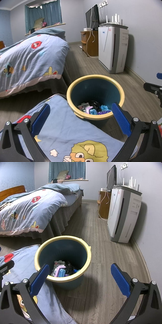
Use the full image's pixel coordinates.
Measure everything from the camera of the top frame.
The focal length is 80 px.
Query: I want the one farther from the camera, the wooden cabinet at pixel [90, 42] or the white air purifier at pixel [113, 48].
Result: wooden cabinet
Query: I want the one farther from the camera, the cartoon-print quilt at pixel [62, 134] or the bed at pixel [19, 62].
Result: bed
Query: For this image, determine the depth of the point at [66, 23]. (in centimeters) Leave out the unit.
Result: 216.0
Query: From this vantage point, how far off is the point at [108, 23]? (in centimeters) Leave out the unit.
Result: 61.7
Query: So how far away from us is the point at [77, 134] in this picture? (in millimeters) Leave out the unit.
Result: 214
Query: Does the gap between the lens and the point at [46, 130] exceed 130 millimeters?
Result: Yes
